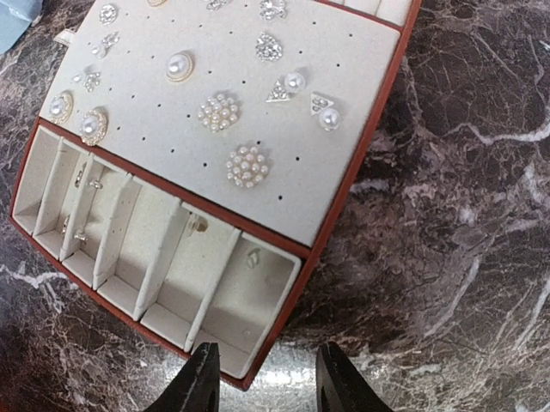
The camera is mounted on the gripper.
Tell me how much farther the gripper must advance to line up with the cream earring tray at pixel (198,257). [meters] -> Approximately 0.039 meters.
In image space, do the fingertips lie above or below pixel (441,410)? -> Above.
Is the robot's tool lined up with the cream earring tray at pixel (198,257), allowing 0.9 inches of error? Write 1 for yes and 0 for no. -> 0
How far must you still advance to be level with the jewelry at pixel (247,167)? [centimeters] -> Approximately 2.8 centimeters.
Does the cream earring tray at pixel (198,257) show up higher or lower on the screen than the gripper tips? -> Higher.
